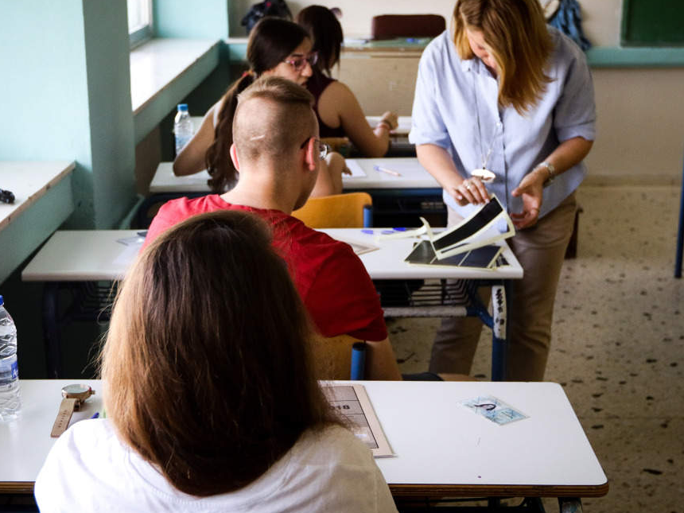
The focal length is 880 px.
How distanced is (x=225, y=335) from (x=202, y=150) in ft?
7.59

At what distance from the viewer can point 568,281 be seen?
4.37m

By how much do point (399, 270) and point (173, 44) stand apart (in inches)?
152

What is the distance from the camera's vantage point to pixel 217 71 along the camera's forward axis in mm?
6065

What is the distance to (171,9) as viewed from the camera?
5.96m

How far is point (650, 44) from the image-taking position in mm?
6201

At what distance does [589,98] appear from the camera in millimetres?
2510

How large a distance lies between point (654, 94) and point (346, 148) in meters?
3.55

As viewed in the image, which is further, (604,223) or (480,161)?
(604,223)

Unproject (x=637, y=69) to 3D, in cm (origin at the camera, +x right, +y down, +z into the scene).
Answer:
(207, -131, 624)

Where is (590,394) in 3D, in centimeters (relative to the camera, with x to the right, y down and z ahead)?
(88, 49, 316)

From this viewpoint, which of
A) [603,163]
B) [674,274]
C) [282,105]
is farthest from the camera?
[603,163]

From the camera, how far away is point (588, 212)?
18.5ft

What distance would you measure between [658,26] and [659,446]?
13.8 ft

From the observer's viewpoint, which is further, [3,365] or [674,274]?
[674,274]

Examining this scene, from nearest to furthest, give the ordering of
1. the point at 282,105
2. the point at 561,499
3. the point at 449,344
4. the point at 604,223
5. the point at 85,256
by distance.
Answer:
1. the point at 561,499
2. the point at 282,105
3. the point at 85,256
4. the point at 449,344
5. the point at 604,223

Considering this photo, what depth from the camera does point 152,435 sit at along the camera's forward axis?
0.91 m

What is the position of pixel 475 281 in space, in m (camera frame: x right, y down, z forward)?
(0.38, 0.07, 2.53)

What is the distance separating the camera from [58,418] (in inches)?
59.5

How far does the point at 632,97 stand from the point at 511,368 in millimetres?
4120

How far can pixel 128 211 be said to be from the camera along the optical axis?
3.13m

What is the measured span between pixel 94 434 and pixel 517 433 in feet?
2.55

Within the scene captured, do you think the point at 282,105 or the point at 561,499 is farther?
the point at 282,105
